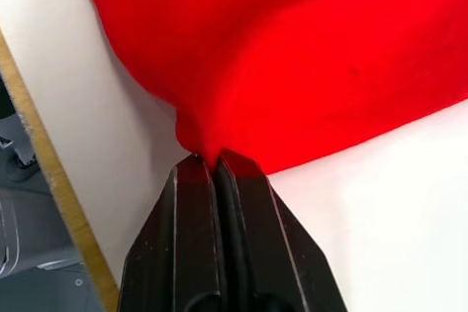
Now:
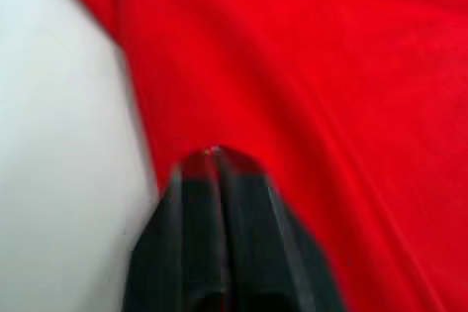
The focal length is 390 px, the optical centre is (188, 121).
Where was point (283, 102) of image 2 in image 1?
out of view
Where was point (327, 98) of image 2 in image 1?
out of view
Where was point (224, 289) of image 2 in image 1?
on the gripper
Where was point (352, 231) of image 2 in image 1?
out of view
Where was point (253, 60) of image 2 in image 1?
out of view
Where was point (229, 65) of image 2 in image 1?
out of view
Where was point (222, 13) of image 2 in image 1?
out of view
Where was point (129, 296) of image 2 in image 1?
on the gripper
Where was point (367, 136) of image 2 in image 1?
out of view
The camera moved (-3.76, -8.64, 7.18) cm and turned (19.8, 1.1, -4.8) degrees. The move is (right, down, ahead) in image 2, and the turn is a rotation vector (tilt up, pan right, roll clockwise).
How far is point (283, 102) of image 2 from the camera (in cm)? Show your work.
Same point in image 1: out of view, so can't triangulate
Estimated depth ≈ 13.1 cm
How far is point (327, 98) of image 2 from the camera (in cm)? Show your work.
Same point in image 1: out of view, so can't triangulate
Estimated depth ≈ 14.9 cm
